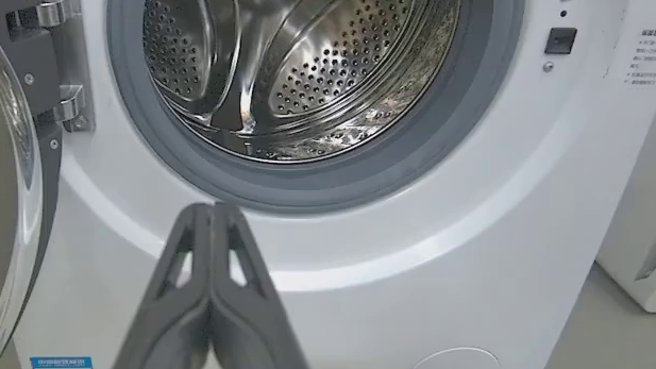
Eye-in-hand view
What's the z-distance of the point at (614,368) from the camera? Roughly is fine.

82cm

So how far away from us is the point at (137,133) in this picture? Roughly is fine.

44cm

how far away is the point at (490,57) from the camera in this shot
Roughly is fine.

47cm

What's the camera's distance to the point at (318,191)? Roughly is fine.

50cm

